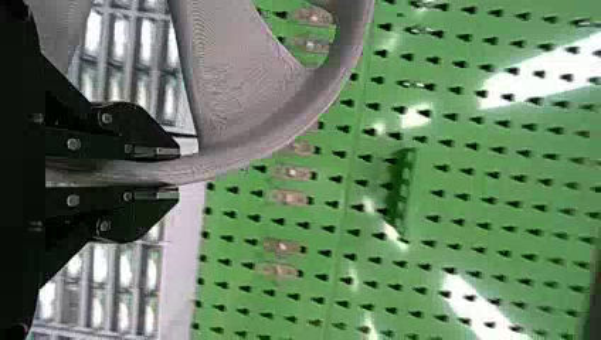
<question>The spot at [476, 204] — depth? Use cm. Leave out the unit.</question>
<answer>58.7</answer>
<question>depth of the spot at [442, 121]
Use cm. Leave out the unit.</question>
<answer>57.9</answer>
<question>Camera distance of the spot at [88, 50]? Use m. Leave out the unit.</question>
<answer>0.448</answer>
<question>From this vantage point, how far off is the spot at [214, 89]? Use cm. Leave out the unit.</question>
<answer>16.4</answer>
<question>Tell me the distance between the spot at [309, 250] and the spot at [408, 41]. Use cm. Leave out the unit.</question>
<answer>44.2</answer>
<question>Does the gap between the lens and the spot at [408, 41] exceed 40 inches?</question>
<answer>No</answer>
